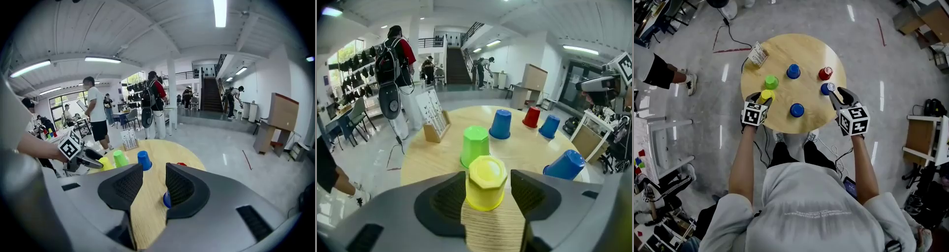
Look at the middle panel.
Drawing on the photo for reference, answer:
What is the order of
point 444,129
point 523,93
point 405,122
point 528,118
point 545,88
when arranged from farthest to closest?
1. point 545,88
2. point 523,93
3. point 405,122
4. point 528,118
5. point 444,129

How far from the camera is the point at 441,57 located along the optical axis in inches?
141.60

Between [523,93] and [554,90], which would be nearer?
[523,93]

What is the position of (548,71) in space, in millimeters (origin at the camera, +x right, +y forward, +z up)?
(2595, 2203, 2026)

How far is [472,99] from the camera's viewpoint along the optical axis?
9.967 feet

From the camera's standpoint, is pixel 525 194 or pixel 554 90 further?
pixel 554 90

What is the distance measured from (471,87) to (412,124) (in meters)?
2.757

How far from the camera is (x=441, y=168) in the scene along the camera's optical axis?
17.5 centimetres

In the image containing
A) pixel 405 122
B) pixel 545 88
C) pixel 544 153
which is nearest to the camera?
pixel 544 153

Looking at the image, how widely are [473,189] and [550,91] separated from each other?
14.560 ft

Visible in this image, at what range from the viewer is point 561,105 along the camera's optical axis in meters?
2.948

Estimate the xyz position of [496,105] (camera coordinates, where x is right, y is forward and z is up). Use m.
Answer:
(0.695, 2.674, 0.668)

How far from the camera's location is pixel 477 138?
0.146 metres

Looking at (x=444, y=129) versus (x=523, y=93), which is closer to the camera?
(x=444, y=129)

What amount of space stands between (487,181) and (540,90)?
9.964ft

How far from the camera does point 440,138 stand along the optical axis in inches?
9.89

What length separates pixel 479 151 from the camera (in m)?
0.152

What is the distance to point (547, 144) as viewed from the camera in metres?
0.233

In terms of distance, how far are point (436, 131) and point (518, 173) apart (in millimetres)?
233

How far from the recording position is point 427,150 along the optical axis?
21.6 centimetres

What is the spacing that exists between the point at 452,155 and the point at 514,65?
4016mm

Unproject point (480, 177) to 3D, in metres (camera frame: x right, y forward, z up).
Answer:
(0.005, 0.084, -0.054)

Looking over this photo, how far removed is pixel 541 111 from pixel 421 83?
3509 mm
